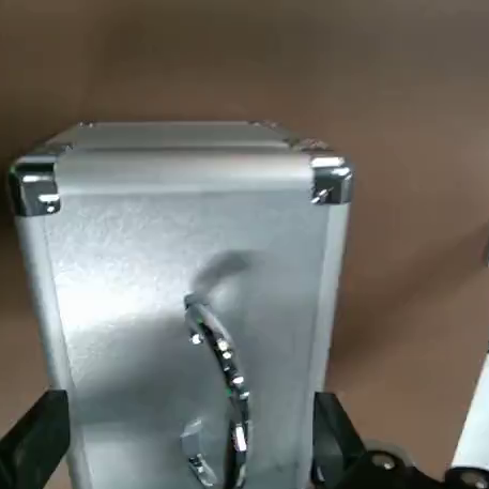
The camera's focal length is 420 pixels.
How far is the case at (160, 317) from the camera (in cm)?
21.6
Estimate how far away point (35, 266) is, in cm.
18.9
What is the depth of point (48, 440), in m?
0.12
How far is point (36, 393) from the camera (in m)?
0.41
